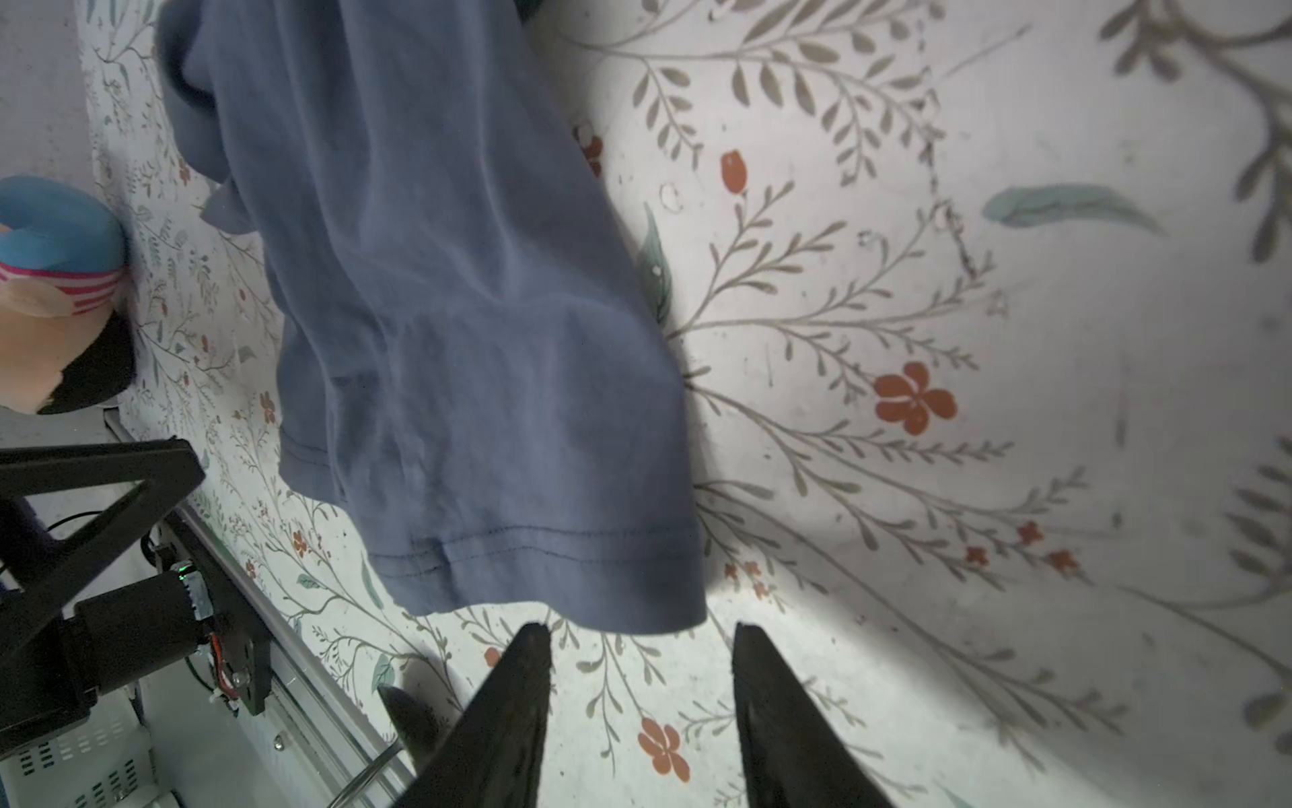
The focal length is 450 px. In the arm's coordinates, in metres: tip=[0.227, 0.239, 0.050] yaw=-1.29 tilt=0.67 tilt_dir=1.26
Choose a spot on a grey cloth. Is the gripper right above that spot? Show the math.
Grey cloth: pixel (482, 382)
Going straight down, the gripper lands at: (702, 581)
Error right in the image ≈ -0.069 m
Error up in the image ≈ 0.048 m
Image right, in the arm's axes = (cos(yaw), sin(yaw)) = (cos(-1.29), sin(-1.29)) = (0.277, -0.961)
Image up, in the arm's axes = (-sin(yaw), cos(yaw)) = (0.961, 0.277)
Move = error right × image right + error up × image up = -0.069 × (0.277, -0.961) + 0.048 × (0.961, 0.277) = (0.027, 0.080) m
Goal = tip + move = (0.227, 0.239) + (0.027, 0.080) = (0.254, 0.319) m
Length of the move = √(0.027² + 0.080²) = 0.084 m
Lined up (within 0.02 m)? 0.084 ≥ 0.02, so no
